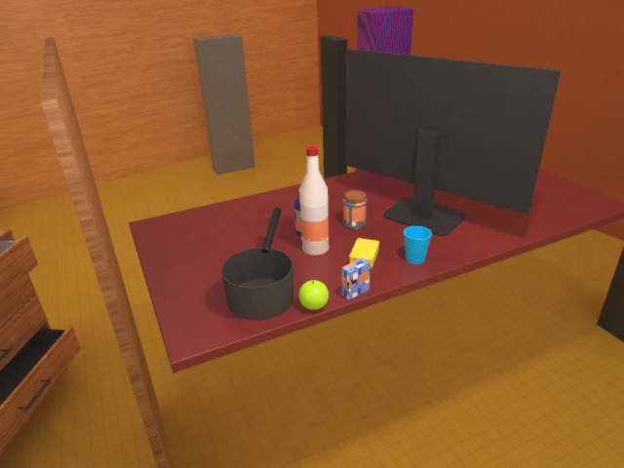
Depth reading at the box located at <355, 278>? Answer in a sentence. The box located at <355, 278> is at a depth of 116 centimeters.
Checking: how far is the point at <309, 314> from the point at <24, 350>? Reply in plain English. Straight-line distance, the point at <309, 314> to the point at <24, 350>: 153 centimeters.
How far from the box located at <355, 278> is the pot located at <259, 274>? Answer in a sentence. Taking depth into account, the pot located at <259, 274> and the box located at <355, 278> are 26 centimeters apart.
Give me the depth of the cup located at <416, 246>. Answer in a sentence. Looking through the camera, the cup located at <416, 246> is about 126 centimeters away.
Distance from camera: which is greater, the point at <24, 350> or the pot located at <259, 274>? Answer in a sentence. Given the point at <24, 350> and the pot located at <259, 274>, the farther one from the lens is the point at <24, 350>.
